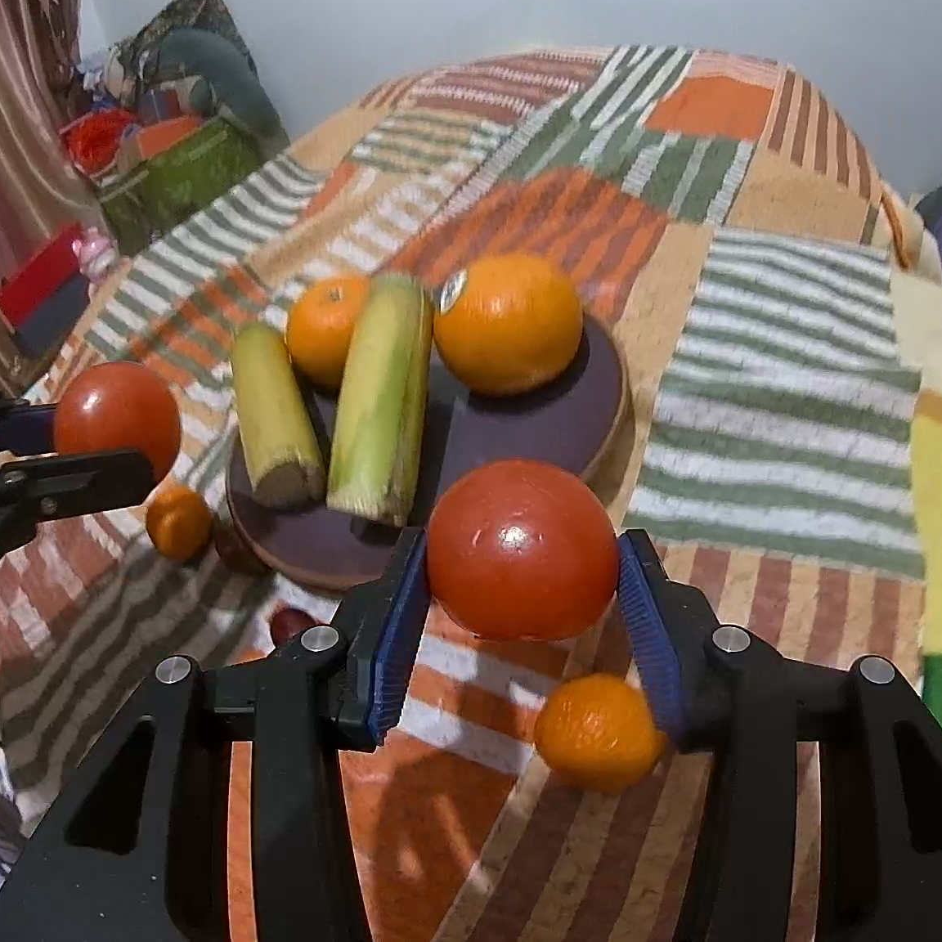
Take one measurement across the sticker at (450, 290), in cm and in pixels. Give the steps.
Actual size: about 2.2 cm
Opposite edges: (437, 310), (465, 269)
Size in pixels = sqrt((465 - 437)^2 + (310 - 269)^2) = 50 px
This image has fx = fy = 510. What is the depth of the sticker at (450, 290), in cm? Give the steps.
Depth = focal length * actual size / size in pixels = 510 * 2.2 / 50 = 22.4 cm
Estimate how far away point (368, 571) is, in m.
0.166
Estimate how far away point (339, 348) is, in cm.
23.6
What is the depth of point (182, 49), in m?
0.965
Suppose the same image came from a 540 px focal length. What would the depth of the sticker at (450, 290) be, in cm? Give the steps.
Depth = focal length * actual size / size in pixels = 540 * 2.2 / 50 = 23.8 cm
